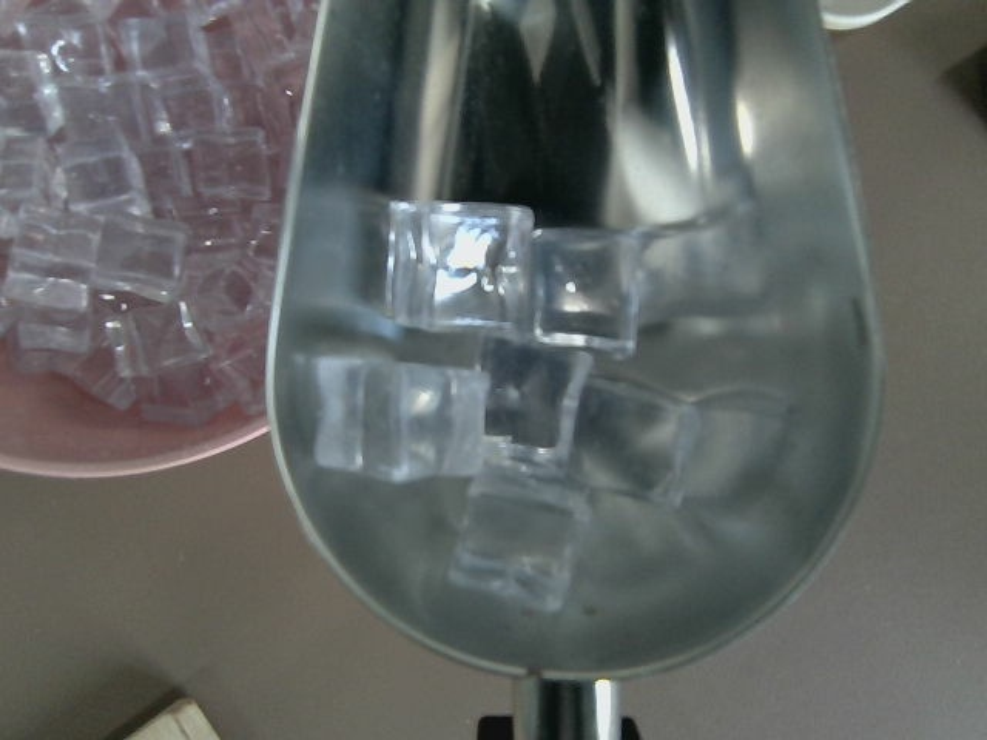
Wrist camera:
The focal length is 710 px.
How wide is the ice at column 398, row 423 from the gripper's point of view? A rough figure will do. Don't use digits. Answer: three centimetres
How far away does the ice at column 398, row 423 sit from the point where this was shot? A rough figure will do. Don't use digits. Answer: thirteen centimetres
